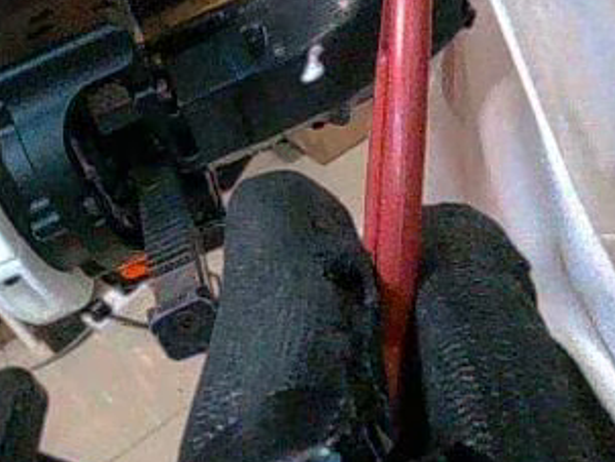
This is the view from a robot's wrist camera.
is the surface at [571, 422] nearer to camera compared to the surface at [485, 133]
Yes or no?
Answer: Yes.
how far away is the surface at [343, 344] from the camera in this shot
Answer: Estimated at 6 centimeters.
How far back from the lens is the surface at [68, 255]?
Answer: It's about 17 centimeters away.
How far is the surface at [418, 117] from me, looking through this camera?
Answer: Roughly 8 centimeters from the viewpoint.
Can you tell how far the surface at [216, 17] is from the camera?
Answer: Somewhere near 17 centimeters.
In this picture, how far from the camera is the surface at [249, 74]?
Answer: Maybe 16 centimeters.
